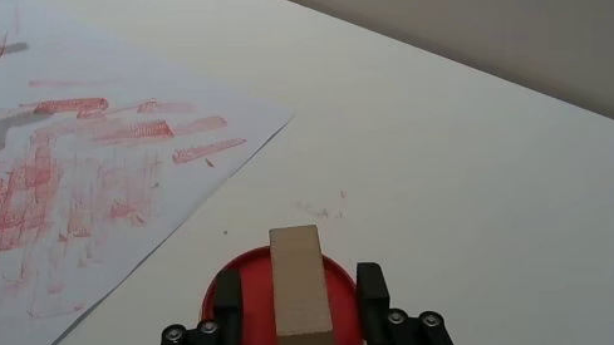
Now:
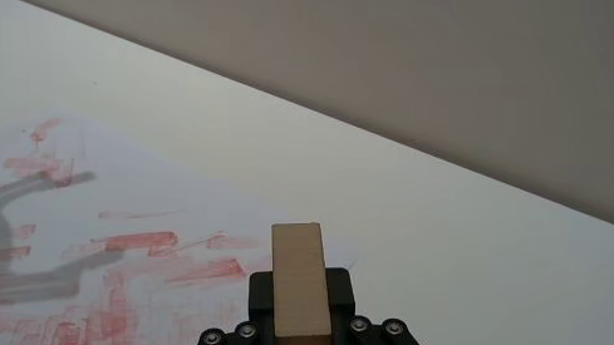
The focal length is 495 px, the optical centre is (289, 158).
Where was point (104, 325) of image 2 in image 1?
[28, 177]
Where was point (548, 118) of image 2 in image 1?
out of view
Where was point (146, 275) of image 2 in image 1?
[73, 135]
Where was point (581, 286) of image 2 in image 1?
[506, 148]
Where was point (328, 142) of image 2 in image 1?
[273, 20]
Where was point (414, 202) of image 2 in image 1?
[353, 74]
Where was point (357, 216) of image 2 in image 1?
[293, 85]
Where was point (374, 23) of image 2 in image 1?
out of view
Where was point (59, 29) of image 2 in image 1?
out of view
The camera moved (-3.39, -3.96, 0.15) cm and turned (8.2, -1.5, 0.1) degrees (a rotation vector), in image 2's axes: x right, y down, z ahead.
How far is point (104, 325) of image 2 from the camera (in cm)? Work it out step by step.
Match in image 1: (28, 177)
Lens distortion: small
With the camera's turn undone = (28, 177) rotated by (-8.2, 1.5, -0.1) degrees = (40, 249)
Disparity in y = 249 - 325 = -76 px
Pixels from centre = 249 - 158 = 91 px
Depth = (focal length * move down - pixels from centre * move ahead) / disparity = (495 * (-3.96) - 91 * 0.15) / (-76) = (-1960.2 - 13.65) / (-76) = -1973.85 / (-76) = 26.0 cm
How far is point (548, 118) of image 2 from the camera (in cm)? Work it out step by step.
Match in image 1: out of view, so can't triangulate
Estimated depth ≈ 35.1 cm
